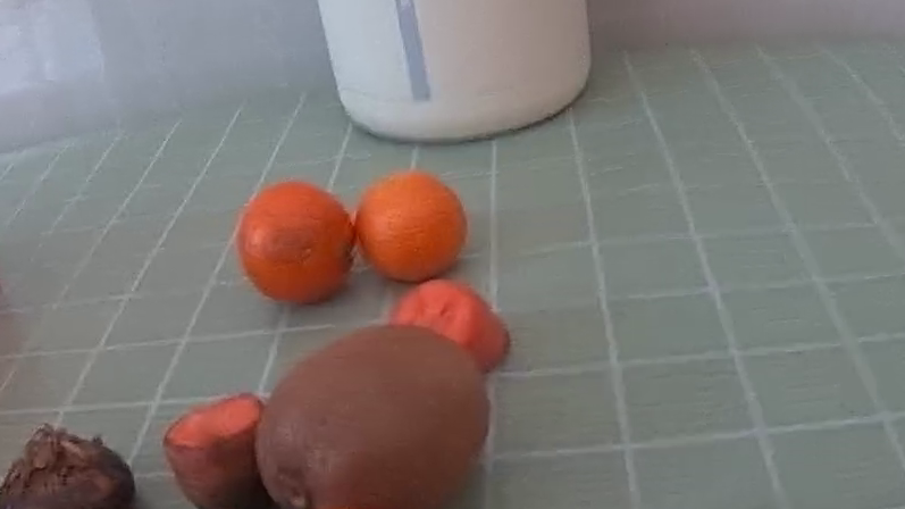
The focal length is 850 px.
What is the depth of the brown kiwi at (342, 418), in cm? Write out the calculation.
Physical size: about 5.3 cm
Opposite edges: (261, 408), (486, 436)
Apparent size = sqrt((486 - 261)^2 + (436 - 408)^2) = 227 px
Depth = focal length * physical size / apparent size = 850 * 5.3 / 227 = 19.8 cm
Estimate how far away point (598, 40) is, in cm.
46.6
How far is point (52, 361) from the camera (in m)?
0.295
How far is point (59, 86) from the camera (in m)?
0.507
